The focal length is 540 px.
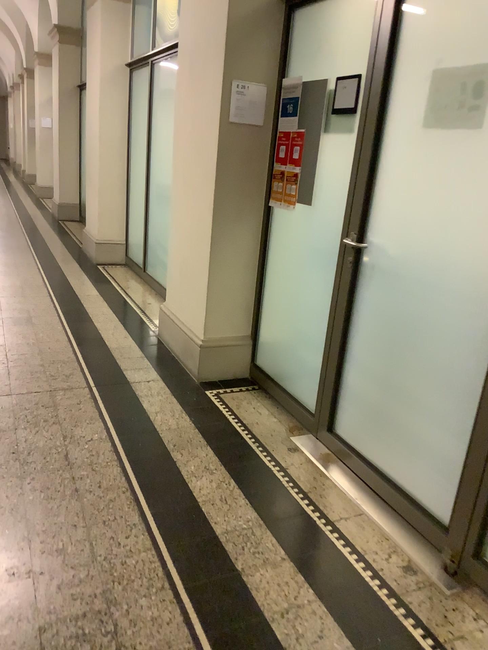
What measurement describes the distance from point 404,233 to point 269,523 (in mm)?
1265

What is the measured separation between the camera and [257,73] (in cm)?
293

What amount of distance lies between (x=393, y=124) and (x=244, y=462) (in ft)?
5.28

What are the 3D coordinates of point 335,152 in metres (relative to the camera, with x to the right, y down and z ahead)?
(0.44, -0.79, 2.56)

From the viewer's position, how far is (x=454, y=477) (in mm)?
1962

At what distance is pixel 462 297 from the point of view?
1927 millimetres

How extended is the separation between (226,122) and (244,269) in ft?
2.79

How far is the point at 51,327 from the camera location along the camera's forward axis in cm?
403

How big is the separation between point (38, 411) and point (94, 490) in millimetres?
766

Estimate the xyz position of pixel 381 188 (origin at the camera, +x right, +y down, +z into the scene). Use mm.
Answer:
(590, -555, 2299)

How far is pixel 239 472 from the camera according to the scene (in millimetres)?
2408

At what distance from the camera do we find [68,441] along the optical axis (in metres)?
2.52

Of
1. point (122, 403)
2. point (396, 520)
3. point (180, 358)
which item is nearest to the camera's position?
point (396, 520)

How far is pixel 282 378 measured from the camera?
3.14m

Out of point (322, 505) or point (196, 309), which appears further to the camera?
point (196, 309)

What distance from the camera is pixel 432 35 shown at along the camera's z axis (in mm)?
2000

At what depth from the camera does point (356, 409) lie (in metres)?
2.53

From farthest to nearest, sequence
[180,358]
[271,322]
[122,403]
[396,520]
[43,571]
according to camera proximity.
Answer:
[180,358], [271,322], [122,403], [396,520], [43,571]

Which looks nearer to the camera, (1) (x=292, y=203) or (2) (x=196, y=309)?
(1) (x=292, y=203)

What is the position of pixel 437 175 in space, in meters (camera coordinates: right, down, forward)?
(0.72, -0.53, 2.00)

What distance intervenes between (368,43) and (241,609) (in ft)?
7.27

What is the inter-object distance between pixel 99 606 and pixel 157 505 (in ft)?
1.71

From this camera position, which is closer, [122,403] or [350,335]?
[350,335]
